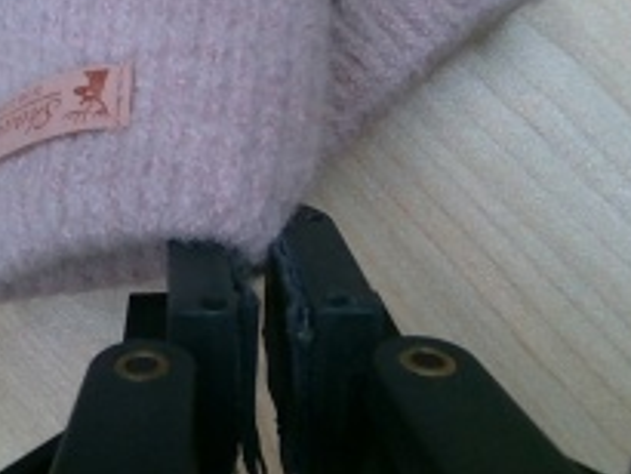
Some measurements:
<question>What is the distance between the camera and the pink cuff at (109, 130)? [inches] Use a full sentence.</question>
<answer>The pink cuff at (109, 130) lies at roughly 3.3 inches from the camera.</answer>
<question>What's the distance from my viewpoint to the spot at pixel (626, 69)? [inches] Use a full sentence.</question>
<answer>Relative to the camera, the spot at pixel (626, 69) sits at a depth of 5.5 inches.</answer>
<question>Please tell me whether the spot at pixel (340, 1) or the spot at pixel (4, 103) is farther from the camera. Use a full sentence.</question>
<answer>Of the spot at pixel (340, 1) and the spot at pixel (4, 103), the one sitting further away is the spot at pixel (340, 1).</answer>
<question>Measure the pink cuff at (109, 130) to the spot at pixel (340, 1), straight line. [inches] Use a full sentence.</question>
<answer>Measured point to point, the pink cuff at (109, 130) and the spot at pixel (340, 1) are 2.4 inches apart.</answer>
<question>How far apart are the spot at pixel (626, 69) and the spot at pixel (623, 380) in real space, point to point? [inches] Use a full sentence.</question>
<answer>The Euclidean distance from the spot at pixel (626, 69) to the spot at pixel (623, 380) measures 2.3 inches.</answer>
<question>Distance from the spot at pixel (4, 103) to the spot at pixel (358, 389)? [inches] Use a full sentence.</question>
<answer>Between the spot at pixel (358, 389) and the spot at pixel (4, 103), the distance is 2.4 inches.</answer>
